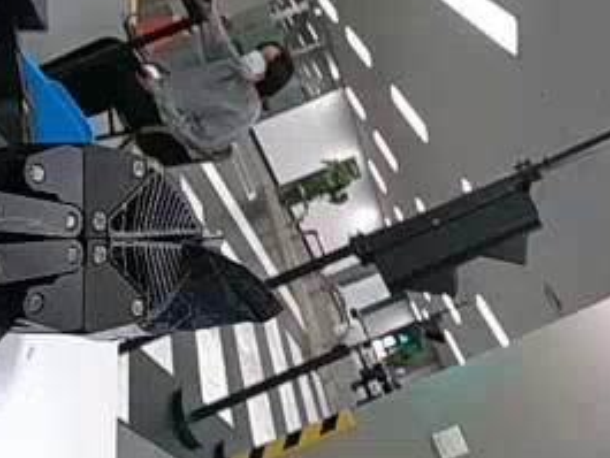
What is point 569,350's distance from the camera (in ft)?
7.22

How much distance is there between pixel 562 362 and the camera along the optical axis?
7.131 feet

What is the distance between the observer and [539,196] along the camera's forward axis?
3907 mm

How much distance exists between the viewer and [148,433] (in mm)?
2195

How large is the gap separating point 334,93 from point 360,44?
0.78 meters

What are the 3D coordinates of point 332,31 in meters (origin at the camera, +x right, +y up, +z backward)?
(0.422, 2.922, -7.383)

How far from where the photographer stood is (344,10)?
7.53 meters

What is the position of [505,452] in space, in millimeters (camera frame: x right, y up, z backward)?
(841, -940, -2007)

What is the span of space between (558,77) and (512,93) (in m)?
0.72

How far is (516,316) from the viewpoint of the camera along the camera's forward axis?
18.429 feet

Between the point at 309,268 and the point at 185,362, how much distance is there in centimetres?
123.2

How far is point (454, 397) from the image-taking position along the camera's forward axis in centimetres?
224.8

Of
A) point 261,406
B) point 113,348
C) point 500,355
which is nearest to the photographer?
point 113,348

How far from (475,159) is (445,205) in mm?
3247

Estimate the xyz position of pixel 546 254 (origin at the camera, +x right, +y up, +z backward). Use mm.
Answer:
(2104, -220, -4153)

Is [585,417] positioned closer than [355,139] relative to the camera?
Yes

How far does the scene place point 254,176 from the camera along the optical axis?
794.8cm

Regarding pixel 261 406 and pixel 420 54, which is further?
pixel 420 54

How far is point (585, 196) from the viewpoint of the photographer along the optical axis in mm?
3196

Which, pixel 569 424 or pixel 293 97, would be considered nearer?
pixel 569 424

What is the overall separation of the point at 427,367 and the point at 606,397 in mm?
6750

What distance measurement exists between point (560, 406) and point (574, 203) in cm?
183.5

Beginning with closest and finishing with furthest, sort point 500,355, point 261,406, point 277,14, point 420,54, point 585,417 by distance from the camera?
1. point 585,417
2. point 500,355
3. point 261,406
4. point 420,54
5. point 277,14
